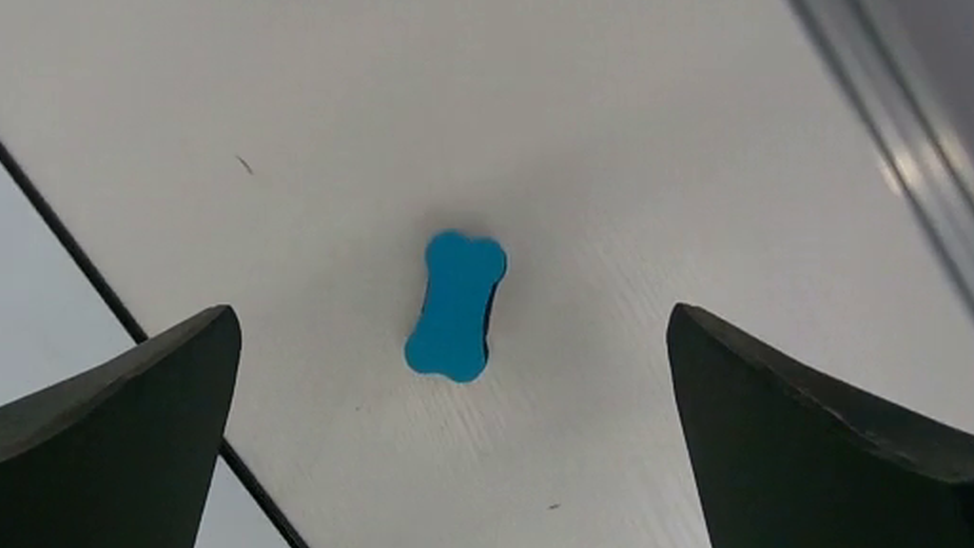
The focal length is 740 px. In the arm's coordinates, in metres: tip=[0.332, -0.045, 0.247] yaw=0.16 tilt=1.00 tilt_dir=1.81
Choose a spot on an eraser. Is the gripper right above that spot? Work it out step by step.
Eraser: pixel (457, 305)
Going straight down, the gripper lands at: (510, 322)
Gap right in the image ≈ -0.025 m
Gap up in the image ≈ 0.009 m
Image right, in the arm's axes = (cos(yaw), sin(yaw)) = (cos(0.16), sin(0.16)) = (0.987, 0.159)
Image up, in the arm's axes = (-sin(yaw), cos(yaw)) = (-0.159, 0.987)
Move = gap right × image right + gap up × image up = -0.025 × (0.987, 0.159) + 0.009 × (-0.159, 0.987) = (-0.026, 0.005) m
New position = tip + move = (0.332, -0.045) + (-0.026, 0.005) = (0.306, -0.040) m
Distance to move = √((-0.026)² + 0.005²) = 0.026 m
Lined up (within 0.02 m)? 0.026 ≥ 0.02, so no
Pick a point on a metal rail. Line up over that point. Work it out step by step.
Metal rail: pixel (874, 96)
Going straight down, the gripper lands at: (510, 322)
Gap right in the image ≈ 0.187 m
Gap up in the image ≈ 0.114 m
Image right, in the arm's axes = (cos(yaw), sin(yaw)) = (cos(0.16), sin(0.16)) = (0.987, 0.159)
Image up, in the arm's axes = (-sin(yaw), cos(yaw)) = (-0.159, 0.987)
Move = gap right × image right + gap up × image up = 0.187 × (0.987, 0.159) + 0.114 × (-0.159, 0.987) = (0.166, 0.142) m
New position = tip + move = (0.332, -0.045) + (0.166, 0.142) = (0.498, 0.097) m
Distance to move = √(0.166² + 0.142²) = 0.218 m
Lined up to begin with (within 0.02 m)? 0.218 ≥ 0.02, so no
